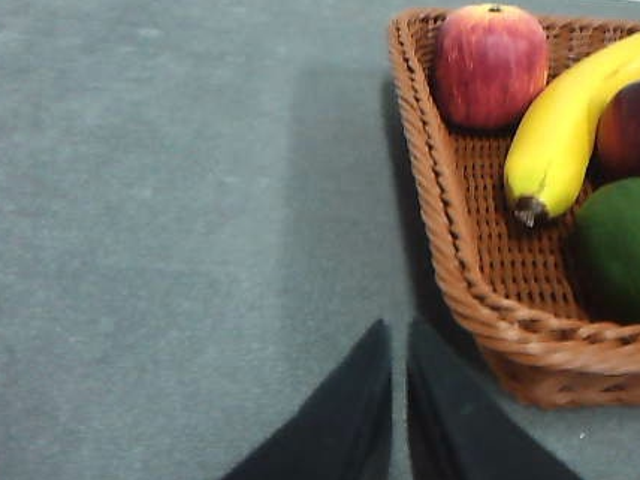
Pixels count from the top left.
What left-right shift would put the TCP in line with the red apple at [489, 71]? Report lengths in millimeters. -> 49 mm to the right.
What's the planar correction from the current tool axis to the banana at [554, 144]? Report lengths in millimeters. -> 76 mm to the right, 33 mm down.
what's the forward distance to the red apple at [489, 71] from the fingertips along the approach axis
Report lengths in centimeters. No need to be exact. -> About 27 cm.
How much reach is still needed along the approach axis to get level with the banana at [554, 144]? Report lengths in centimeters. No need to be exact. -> About 22 cm.
